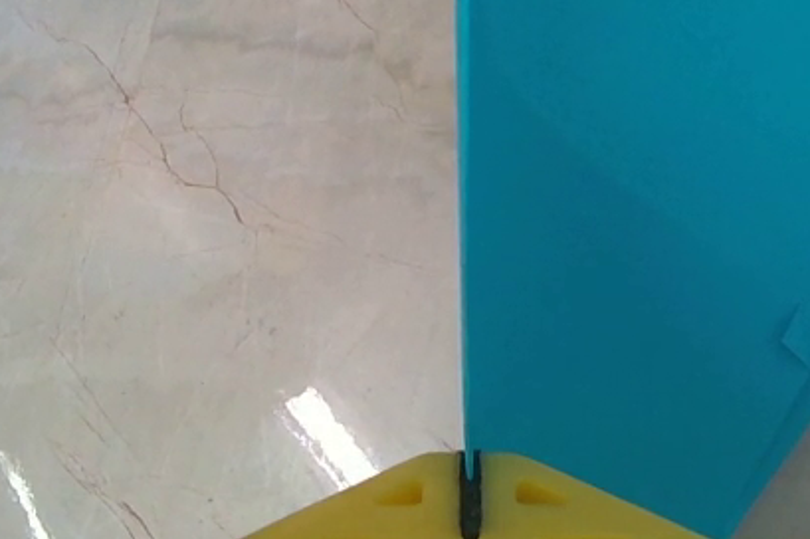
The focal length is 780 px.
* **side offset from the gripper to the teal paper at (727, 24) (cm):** right by 4
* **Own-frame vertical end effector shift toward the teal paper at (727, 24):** up
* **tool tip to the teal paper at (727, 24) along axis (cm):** 6
